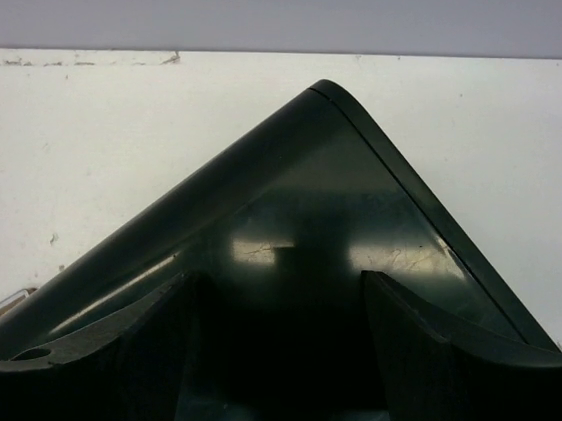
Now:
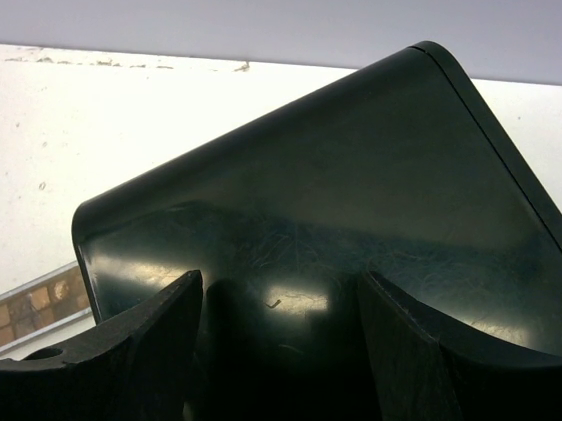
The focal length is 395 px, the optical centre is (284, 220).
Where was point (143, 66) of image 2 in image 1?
[59, 64]
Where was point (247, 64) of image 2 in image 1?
[177, 54]
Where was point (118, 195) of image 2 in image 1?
moved
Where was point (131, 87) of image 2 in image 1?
[49, 90]
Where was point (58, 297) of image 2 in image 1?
hidden
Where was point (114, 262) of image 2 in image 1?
hidden
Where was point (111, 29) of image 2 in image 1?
[12, 24]
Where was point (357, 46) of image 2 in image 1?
[292, 30]
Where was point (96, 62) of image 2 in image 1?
[2, 62]
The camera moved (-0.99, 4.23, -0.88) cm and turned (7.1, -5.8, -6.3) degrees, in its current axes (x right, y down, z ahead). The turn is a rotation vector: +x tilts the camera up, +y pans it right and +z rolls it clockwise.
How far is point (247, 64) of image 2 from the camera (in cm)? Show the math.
Same point in image 1: (177, 54)
Lens distortion: small
Corrected for the turn = (177, 54) rotated by (-7.1, 5.8, 6.3) degrees = (237, 104)
Disparity in y = 104 - 64 = 40 px
Pixels from centre = 104 - 220 = -116 px
Depth = (focal length * move down - pixels from centre * move ahead) / disparity = (395 * 4.23 - (-116) * (-0.88)) / 40 = (1670.85 - 102.08) / 40 = 1568.77 / 40 = 39.2 cm
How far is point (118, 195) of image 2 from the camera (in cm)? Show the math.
Same point in image 1: it moved, so can't triangulate
Depth: about 18.4 cm
